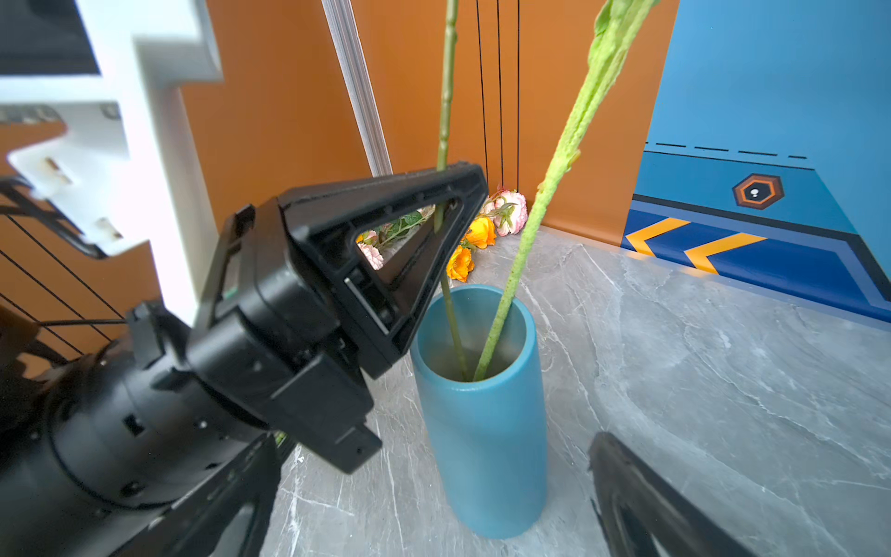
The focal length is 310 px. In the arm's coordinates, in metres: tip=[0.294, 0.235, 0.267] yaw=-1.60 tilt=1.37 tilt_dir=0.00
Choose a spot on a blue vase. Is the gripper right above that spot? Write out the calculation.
Blue vase: pixel (481, 434)
Spot straight below the gripper: below the image
Gap right in the image ≈ 0.015 m
Gap up in the image ≈ 0.037 m
Image right, in the arm's axes = (cos(yaw), sin(yaw)) = (cos(-1.60), sin(-1.60)) = (-0.029, -1.000)
Image up, in the arm's axes = (-sin(yaw), cos(yaw)) = (1.000, -0.029)
Move = gap right × image right + gap up × image up = 0.015 × (-0.029, -1.000) + 0.037 × (1.000, -0.029) = (0.037, -0.016) m
Target = tip + move = (0.294, 0.235) + (0.037, -0.016) = (0.331, 0.219) m
Length of the move = √(0.037² + (-0.016)²) = 0.040 m
Lined up (within 0.02 m)? 0.040 ≥ 0.02, so no
